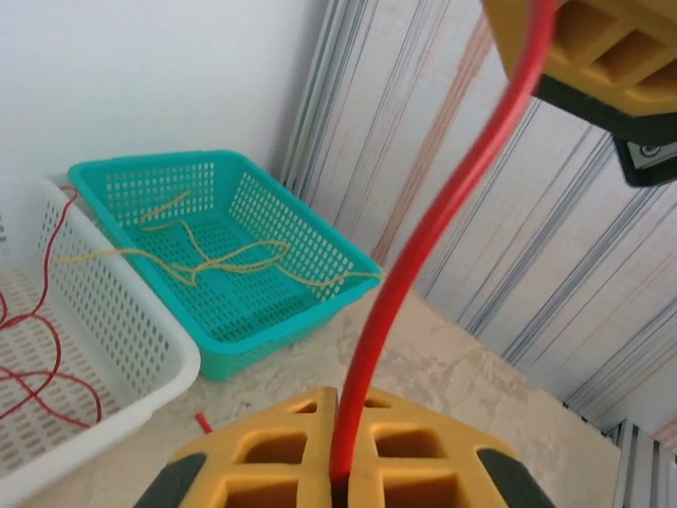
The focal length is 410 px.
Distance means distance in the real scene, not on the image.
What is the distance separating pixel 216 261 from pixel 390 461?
551 mm

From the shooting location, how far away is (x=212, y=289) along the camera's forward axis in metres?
0.56

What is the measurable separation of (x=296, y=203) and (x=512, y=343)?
43.3 cm

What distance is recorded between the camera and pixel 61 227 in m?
0.45

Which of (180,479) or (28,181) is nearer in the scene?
(180,479)

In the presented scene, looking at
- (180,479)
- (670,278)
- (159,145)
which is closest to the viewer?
(180,479)

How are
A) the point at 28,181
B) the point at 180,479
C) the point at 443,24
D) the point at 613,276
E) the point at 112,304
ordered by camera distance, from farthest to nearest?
the point at 443,24, the point at 613,276, the point at 28,181, the point at 112,304, the point at 180,479

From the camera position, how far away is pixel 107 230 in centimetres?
44.6

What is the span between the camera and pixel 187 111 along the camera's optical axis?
67.6cm

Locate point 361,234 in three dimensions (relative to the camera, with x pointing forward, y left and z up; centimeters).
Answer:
(83.3, -5.4, 3.4)

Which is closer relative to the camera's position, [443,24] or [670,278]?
[670,278]

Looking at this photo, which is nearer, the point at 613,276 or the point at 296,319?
the point at 296,319

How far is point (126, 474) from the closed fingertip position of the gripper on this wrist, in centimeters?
35.8

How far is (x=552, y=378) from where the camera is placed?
2.201 feet

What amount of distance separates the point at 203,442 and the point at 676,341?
69.7 centimetres

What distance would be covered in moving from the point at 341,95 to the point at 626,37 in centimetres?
74.6

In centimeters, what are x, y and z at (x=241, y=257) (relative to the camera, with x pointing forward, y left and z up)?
(62.7, 14.0, -1.0)

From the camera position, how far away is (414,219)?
2.463ft

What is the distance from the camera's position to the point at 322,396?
84 mm

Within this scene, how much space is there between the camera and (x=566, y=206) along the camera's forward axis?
0.59 meters

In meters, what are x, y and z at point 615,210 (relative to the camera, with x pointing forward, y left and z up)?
(0.558, -0.384, 0.056)

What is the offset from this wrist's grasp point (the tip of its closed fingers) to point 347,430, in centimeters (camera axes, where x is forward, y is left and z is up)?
(-3.3, -0.1, 0.8)

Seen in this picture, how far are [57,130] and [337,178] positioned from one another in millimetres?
472

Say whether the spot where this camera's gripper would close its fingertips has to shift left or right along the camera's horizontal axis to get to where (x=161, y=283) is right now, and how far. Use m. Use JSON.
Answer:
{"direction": "left", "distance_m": 0.170}

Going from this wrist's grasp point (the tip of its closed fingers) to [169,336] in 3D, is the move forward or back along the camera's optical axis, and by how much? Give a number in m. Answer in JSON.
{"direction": "forward", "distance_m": 0.269}

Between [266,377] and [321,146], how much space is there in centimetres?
50.4

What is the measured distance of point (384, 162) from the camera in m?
0.76
